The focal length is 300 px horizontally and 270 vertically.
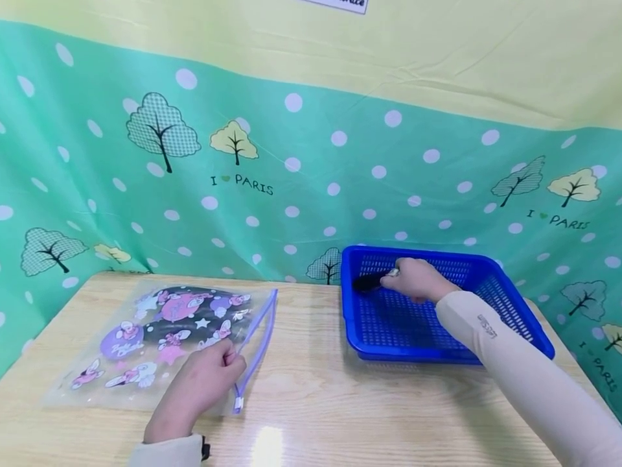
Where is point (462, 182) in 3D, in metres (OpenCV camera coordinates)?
(0.269, -0.100, 0.517)

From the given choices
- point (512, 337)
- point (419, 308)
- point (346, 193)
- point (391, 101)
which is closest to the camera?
point (512, 337)

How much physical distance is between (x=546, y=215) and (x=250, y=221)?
22.65 inches

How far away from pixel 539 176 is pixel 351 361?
51.0cm

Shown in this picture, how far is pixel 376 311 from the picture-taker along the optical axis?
0.630 meters

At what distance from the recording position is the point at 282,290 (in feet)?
2.179

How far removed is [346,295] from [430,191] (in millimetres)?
260

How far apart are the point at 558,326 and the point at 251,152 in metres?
0.855

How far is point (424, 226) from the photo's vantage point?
0.612 meters

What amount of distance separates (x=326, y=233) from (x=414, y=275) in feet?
0.671

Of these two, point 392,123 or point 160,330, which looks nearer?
point 392,123

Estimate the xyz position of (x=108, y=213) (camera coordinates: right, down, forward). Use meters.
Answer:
(-0.367, -0.041, 0.576)

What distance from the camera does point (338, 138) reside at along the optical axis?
0.486 m

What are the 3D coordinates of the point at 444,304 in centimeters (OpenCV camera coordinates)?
(18.5, 10.9, 40.7)

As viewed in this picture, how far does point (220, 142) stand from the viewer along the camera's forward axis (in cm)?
49.2

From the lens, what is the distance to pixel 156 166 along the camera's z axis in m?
0.488

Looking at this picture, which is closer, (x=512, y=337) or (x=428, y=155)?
(x=512, y=337)

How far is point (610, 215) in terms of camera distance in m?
0.520

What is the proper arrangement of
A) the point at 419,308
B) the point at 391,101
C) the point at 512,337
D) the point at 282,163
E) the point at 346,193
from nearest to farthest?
1. the point at 512,337
2. the point at 391,101
3. the point at 282,163
4. the point at 346,193
5. the point at 419,308

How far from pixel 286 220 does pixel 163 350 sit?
1.016 feet

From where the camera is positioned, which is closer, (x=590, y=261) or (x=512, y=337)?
(x=512, y=337)

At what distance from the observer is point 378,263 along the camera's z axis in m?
0.679

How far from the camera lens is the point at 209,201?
1.749 feet
